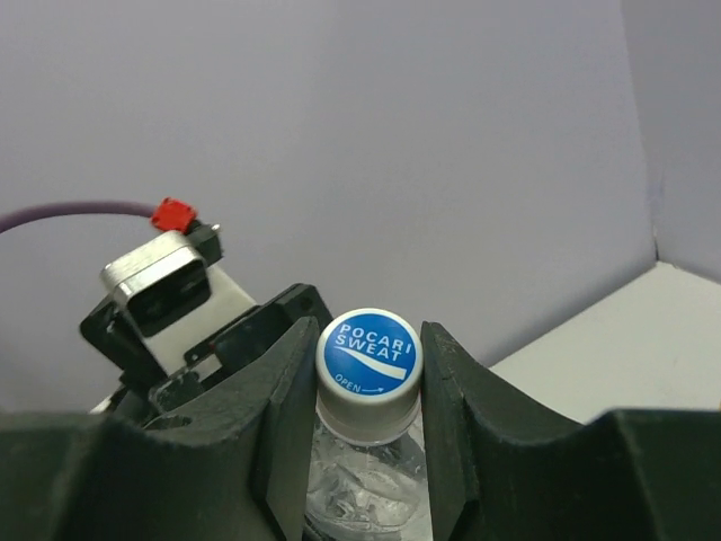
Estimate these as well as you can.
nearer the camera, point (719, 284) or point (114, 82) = point (114, 82)
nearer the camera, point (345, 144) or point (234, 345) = point (234, 345)
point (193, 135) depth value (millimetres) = 590
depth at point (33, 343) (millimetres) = 610
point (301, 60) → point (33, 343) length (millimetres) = 478
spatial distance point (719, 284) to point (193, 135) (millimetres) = 859
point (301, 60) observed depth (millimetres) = 600
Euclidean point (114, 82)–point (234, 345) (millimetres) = 434
